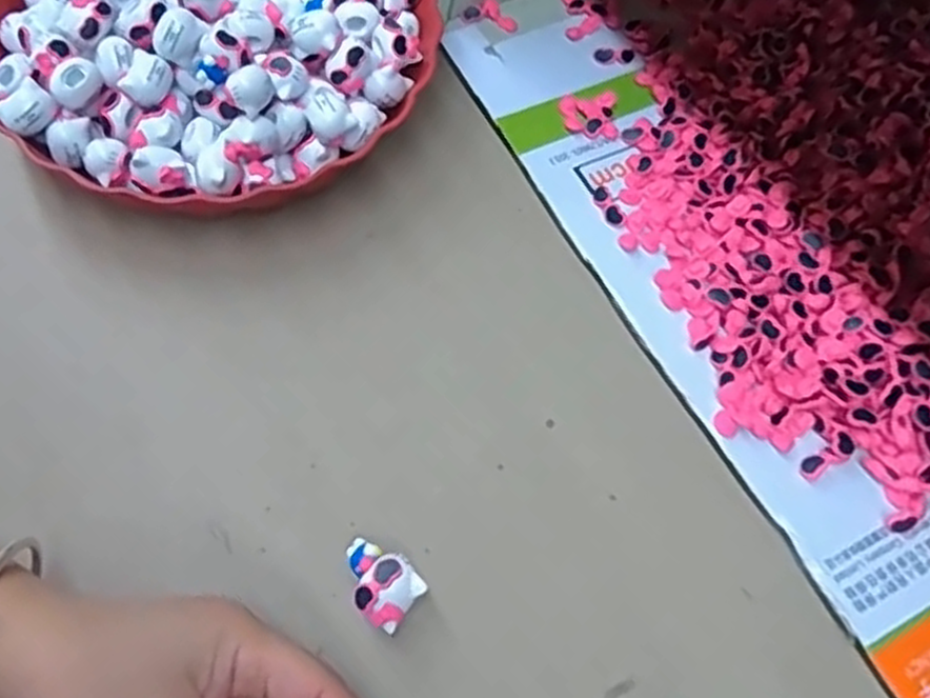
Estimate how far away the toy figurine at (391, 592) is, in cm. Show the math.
Opposite edges: (348, 545), (418, 601)
Real size ≈ 3.6 cm
Apparent size = √((418 - 348)² + (601 - 545)²) = 90 px
Focal length ≈ 800 px
Distance from the camera = focal length · real size / apparent size = 800 · 3.6 / 90 = 32.0 cm
